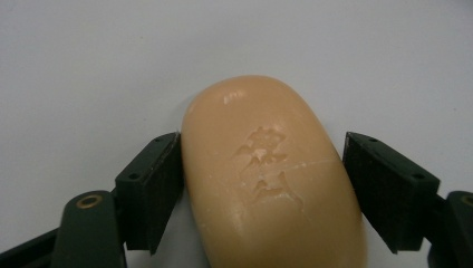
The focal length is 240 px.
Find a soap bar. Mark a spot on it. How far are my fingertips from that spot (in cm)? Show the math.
Where the fingertips would meet: at (257, 150), depth ≈ 11.4 cm
Soap bar: at (277, 209), depth ≈ 6.7 cm
Ahead = object depth - fingertip depth = 6.7 - 11.4 = -4.7 cm
Right of the fingertips ≈ 0.2 cm
Down from the fingertips ≈ 1.3 cm
Straight-line distance = sqrt(ahead^2 + right^2 + down^2) = sqrt((-4.7)^2 + 0.2^2 + 1.3^2) = 4.9 cm
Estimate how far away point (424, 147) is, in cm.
11.4
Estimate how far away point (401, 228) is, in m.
0.07
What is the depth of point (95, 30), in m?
0.14
